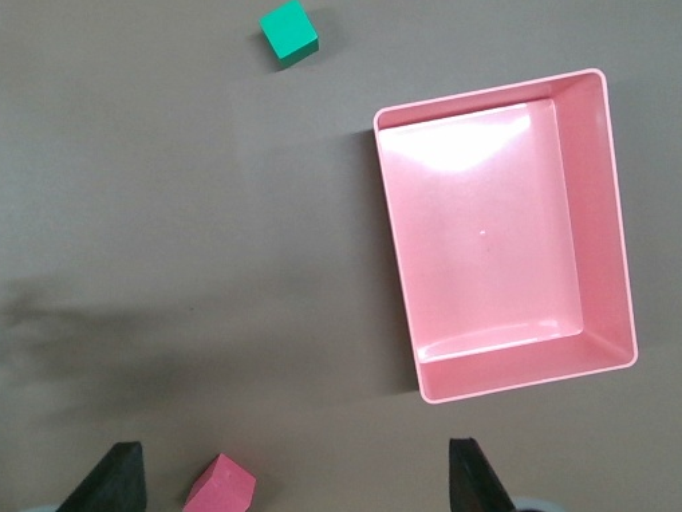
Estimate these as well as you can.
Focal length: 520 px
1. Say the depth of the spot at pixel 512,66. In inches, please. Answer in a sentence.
Looking through the camera, the spot at pixel 512,66 is about 24.4 inches away.
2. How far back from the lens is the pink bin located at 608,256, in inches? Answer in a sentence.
The camera's distance to the pink bin located at 608,256 comes out to 23.0 inches.
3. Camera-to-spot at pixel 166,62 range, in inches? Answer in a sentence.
From the lens, the spot at pixel 166,62 is about 24.0 inches away.
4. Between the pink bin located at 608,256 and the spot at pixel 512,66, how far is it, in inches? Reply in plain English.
Straight-line distance, the spot at pixel 512,66 to the pink bin located at 608,256: 9.8 inches.
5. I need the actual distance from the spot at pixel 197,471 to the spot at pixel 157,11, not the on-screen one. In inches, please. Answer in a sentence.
The spot at pixel 197,471 and the spot at pixel 157,11 sit about 22.8 inches from each other.
